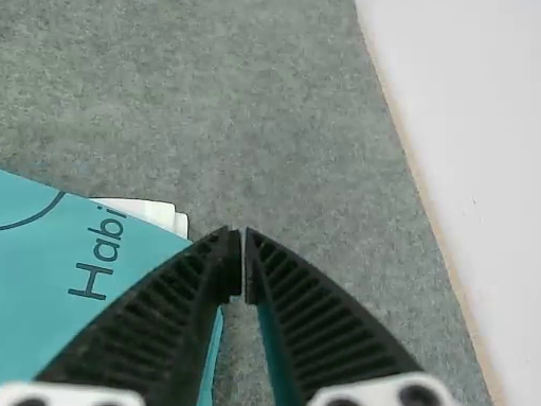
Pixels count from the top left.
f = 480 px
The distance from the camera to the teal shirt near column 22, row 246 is 24.7 cm.
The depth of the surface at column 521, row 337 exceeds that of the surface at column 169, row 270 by 27.3 cm.
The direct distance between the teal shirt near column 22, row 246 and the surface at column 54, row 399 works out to 19.3 cm.
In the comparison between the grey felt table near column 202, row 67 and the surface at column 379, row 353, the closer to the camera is the surface at column 379, row 353.
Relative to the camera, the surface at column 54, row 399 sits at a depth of 7.7 cm.
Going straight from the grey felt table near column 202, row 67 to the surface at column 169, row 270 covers 29.6 cm.
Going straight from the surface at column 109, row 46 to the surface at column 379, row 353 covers 33.2 cm.
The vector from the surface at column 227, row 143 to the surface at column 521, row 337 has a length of 28.3 cm.
